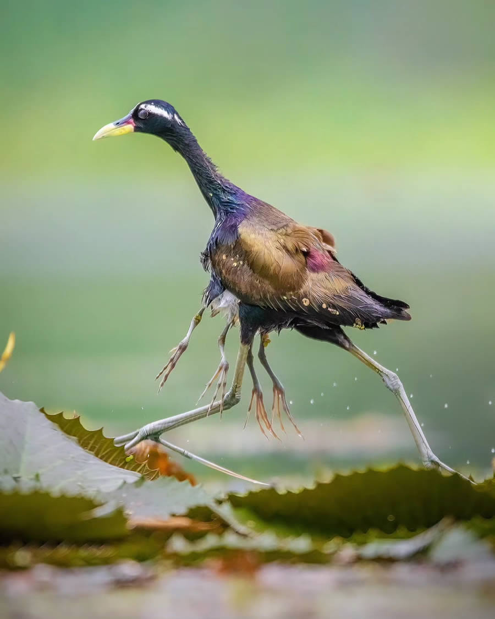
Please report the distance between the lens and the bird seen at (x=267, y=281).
From the viewpoint of this photo, the bird seen at (x=267, y=281) is 33.2 in away.
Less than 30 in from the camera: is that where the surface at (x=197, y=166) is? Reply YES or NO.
NO
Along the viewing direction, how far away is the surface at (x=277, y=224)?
The depth of the surface at (x=277, y=224) is 34.6 in.
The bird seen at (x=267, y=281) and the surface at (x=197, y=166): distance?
The bird seen at (x=267, y=281) and the surface at (x=197, y=166) sit about 5.2 in from each other.
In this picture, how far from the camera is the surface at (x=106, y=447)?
The surface at (x=106, y=447) sits 22.5 in from the camera.
